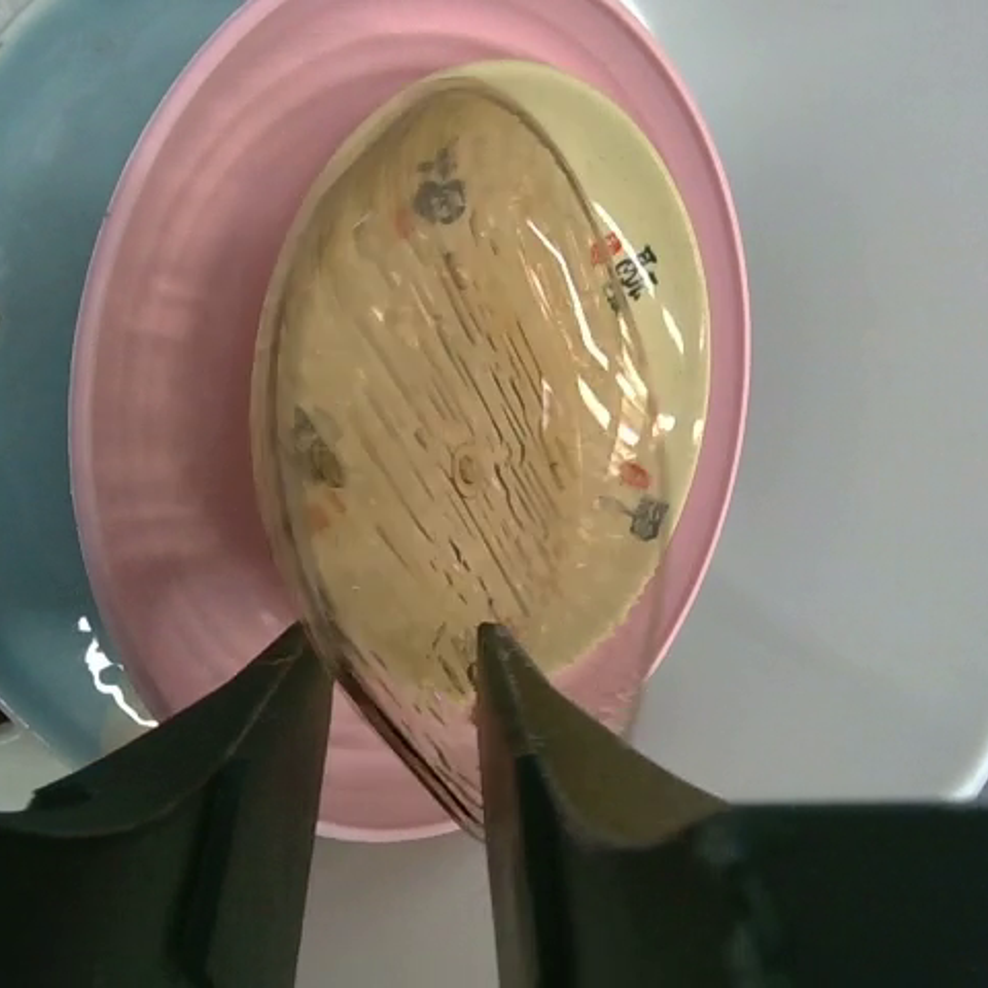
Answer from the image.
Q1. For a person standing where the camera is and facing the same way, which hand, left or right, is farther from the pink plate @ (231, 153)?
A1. right

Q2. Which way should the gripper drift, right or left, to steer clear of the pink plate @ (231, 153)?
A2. right

